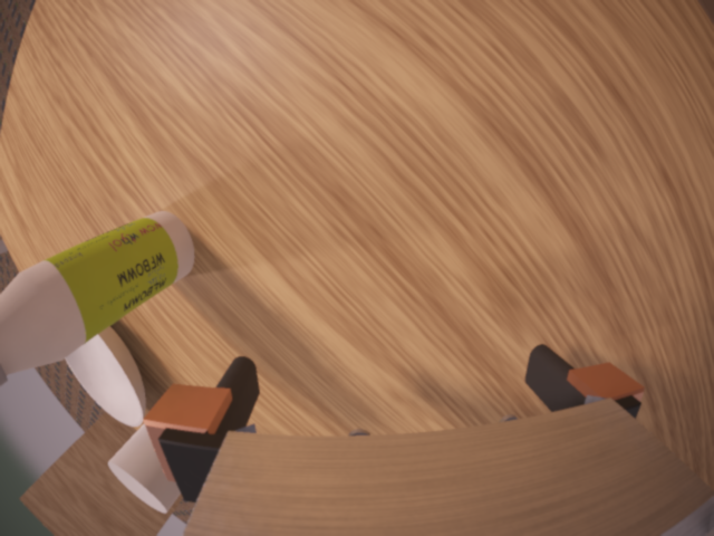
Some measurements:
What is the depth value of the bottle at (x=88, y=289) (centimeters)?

around 11.4 cm

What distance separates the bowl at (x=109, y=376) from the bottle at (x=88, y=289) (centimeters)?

around 24.6 cm

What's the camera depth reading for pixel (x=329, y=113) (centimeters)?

around 13.5 cm

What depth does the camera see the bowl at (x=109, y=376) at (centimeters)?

around 27.9 cm

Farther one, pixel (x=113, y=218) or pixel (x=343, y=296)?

pixel (x=113, y=218)

